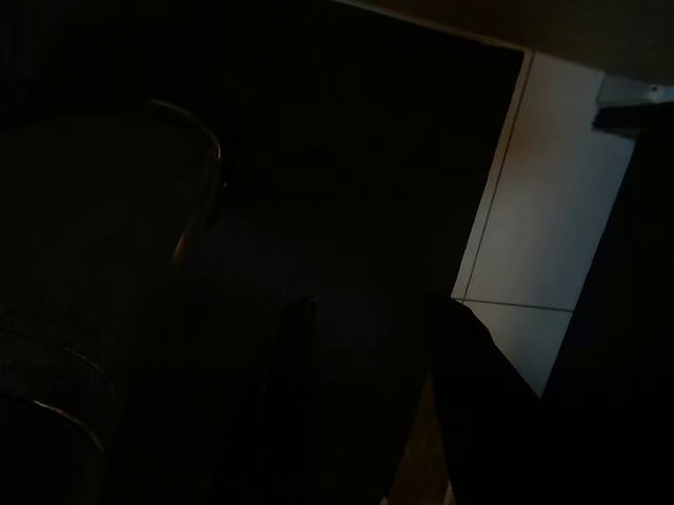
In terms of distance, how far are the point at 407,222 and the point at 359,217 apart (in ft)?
0.23

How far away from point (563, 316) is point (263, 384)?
0.79 metres

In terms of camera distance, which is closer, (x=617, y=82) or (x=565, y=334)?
(x=617, y=82)

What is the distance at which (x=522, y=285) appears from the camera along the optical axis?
70.0cm

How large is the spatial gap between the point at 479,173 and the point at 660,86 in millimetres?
252

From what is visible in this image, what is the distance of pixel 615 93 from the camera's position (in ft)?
1.99

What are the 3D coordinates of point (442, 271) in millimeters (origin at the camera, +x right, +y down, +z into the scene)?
(162, 39, 642)

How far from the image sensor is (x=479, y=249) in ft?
2.17

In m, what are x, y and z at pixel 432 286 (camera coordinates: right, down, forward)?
(0.147, 0.061, 0.644)

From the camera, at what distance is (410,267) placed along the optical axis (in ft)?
2.06

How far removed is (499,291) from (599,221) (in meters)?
0.20

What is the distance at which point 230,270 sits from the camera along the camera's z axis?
0.57 m

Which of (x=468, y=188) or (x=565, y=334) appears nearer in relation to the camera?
(x=468, y=188)

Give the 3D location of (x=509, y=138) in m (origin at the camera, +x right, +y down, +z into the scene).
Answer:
(0.253, -0.156, 0.618)

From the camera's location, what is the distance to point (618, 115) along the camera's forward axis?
23.99 inches

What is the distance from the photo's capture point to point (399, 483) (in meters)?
0.75

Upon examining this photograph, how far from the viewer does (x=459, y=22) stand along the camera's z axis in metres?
0.51

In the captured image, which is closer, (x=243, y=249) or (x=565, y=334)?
(x=243, y=249)

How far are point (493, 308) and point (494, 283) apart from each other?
0.154 ft

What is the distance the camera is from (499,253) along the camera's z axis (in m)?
0.67
